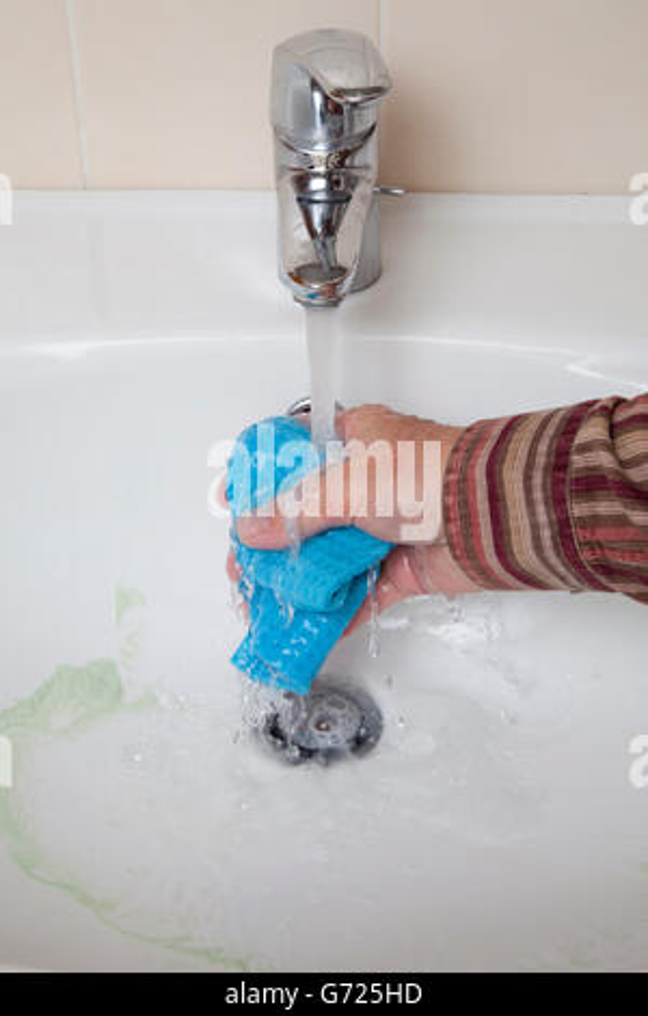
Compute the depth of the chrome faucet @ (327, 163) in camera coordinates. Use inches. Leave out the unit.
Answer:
28.4
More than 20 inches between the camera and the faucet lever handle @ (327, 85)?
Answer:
yes
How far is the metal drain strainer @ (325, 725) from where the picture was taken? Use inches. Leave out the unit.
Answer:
34.0
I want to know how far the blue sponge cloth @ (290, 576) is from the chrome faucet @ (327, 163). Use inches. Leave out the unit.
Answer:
7.9
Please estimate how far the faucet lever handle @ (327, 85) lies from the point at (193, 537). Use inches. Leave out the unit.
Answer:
11.4
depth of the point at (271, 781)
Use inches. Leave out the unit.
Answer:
32.6
